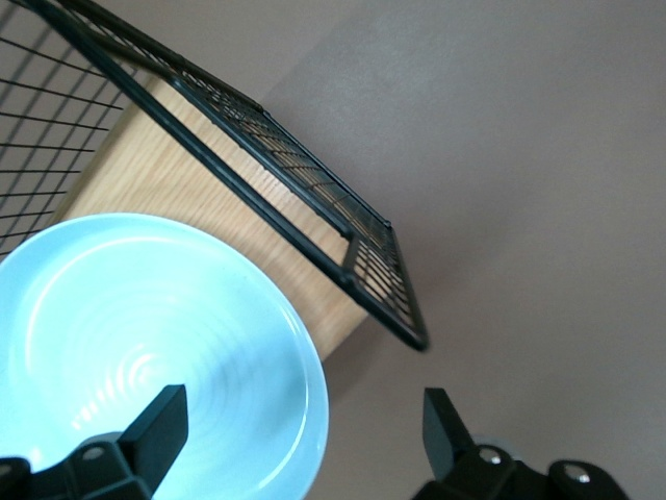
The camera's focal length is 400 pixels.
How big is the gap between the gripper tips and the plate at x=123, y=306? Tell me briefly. About 10.1cm.
